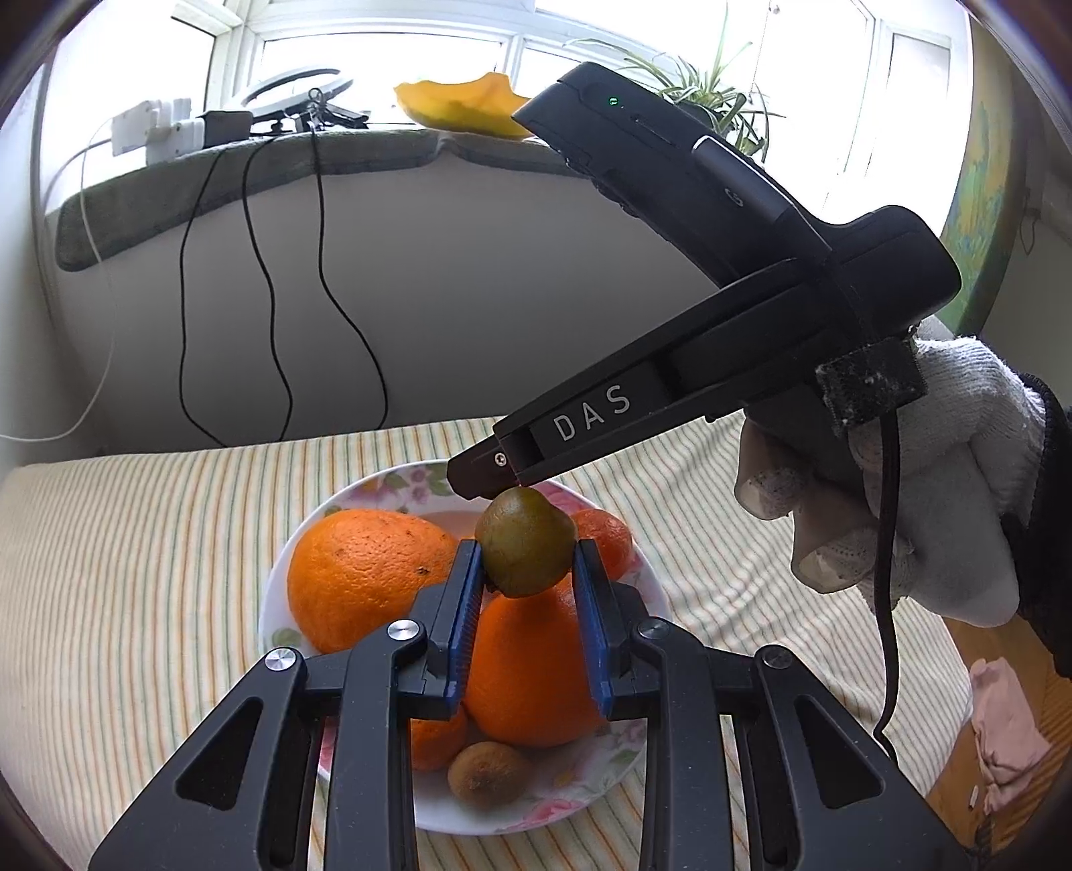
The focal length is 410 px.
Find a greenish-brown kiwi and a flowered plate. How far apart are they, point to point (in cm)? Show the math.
Greenish-brown kiwi: at (526, 541), depth ≈ 10.6 cm
Flowered plate: at (607, 781), depth ≈ 11.2 cm
Offset in the image plane ≈ 10.2 cm
Depth offset = 11.2 − 10.6 = 0.6 cm
Straight-line distance = √(offset in the image plane² + depth offset²) = √(10.2² + 0.6²) = 10.2 cm
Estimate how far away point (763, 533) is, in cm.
26.3
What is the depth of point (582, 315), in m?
0.458
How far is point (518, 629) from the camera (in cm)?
12.6
